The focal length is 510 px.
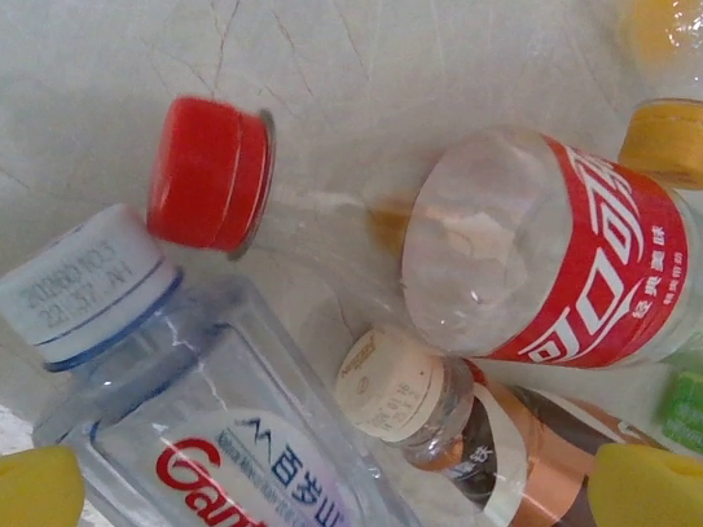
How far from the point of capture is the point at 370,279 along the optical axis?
0.536ft

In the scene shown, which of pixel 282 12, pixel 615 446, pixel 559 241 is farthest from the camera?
pixel 282 12

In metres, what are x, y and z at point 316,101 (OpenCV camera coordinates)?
(-0.010, -0.045, 0.144)

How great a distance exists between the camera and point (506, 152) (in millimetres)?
120

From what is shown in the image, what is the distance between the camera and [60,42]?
0.11m

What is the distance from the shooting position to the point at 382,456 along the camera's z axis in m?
0.18

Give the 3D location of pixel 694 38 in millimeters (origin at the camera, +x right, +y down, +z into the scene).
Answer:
(100, -65, 153)

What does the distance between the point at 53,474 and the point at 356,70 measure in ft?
0.40

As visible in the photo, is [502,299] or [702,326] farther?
[702,326]

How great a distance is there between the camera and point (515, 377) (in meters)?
0.20

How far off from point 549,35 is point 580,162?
0.07 meters

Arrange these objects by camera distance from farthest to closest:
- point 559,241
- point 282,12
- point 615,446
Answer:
point 282,12
point 559,241
point 615,446

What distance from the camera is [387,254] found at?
0.538 ft

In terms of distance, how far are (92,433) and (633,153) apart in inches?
6.53

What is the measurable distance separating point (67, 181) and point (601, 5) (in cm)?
18.0

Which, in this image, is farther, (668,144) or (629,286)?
(668,144)

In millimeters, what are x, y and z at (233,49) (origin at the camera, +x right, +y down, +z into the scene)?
(-30, -55, 131)

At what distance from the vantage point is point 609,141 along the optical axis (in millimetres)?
197

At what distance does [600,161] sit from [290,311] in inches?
3.65

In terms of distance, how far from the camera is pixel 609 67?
0.619 feet

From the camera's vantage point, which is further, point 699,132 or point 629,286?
point 699,132

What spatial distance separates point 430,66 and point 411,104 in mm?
13

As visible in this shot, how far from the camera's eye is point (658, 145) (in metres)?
0.16
